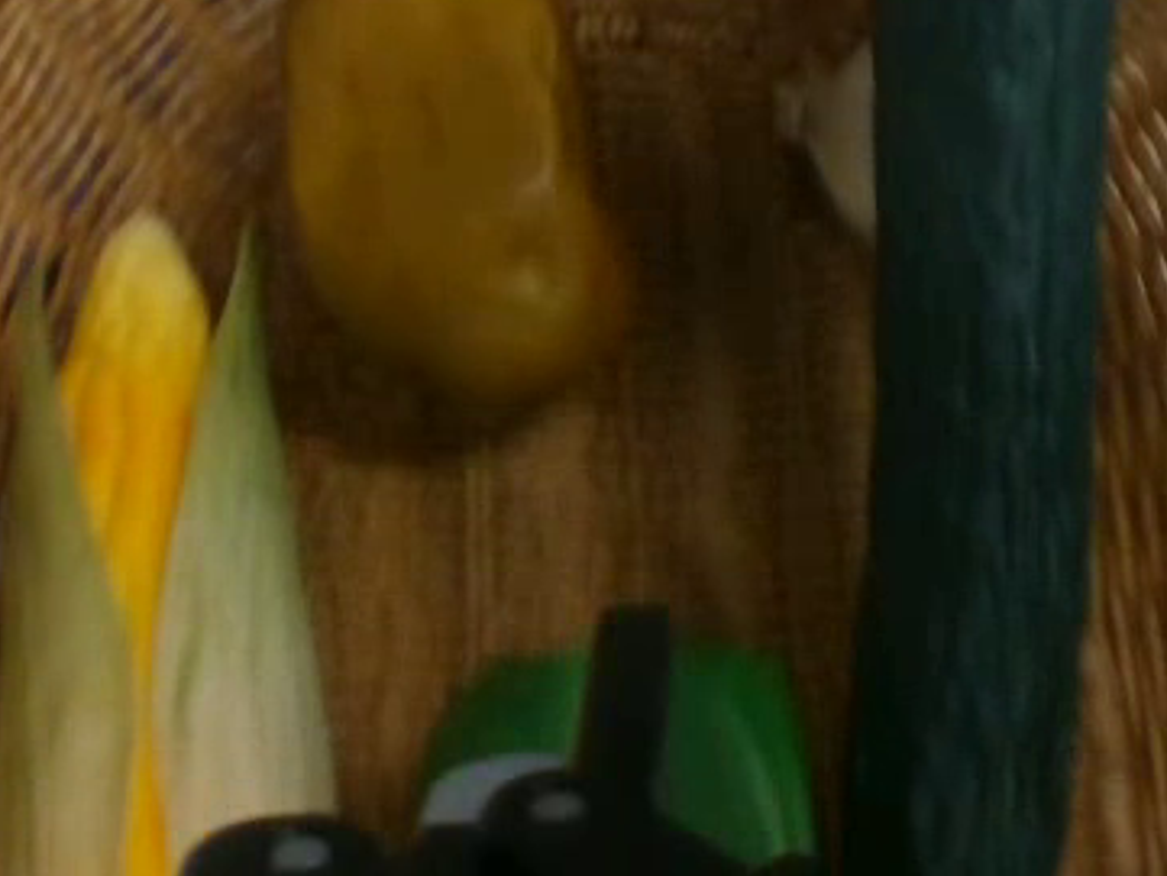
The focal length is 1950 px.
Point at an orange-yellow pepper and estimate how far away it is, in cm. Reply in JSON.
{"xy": [438, 169], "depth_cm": 33.1}
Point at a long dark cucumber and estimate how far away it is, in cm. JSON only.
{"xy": [990, 182], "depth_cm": 29.1}
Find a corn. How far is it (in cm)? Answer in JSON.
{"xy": [143, 606], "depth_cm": 31.6}
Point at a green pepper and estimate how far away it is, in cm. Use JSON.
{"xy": [709, 738], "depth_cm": 31.9}
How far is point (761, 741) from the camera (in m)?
0.322
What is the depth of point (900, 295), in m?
0.297
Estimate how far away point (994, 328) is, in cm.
29.0
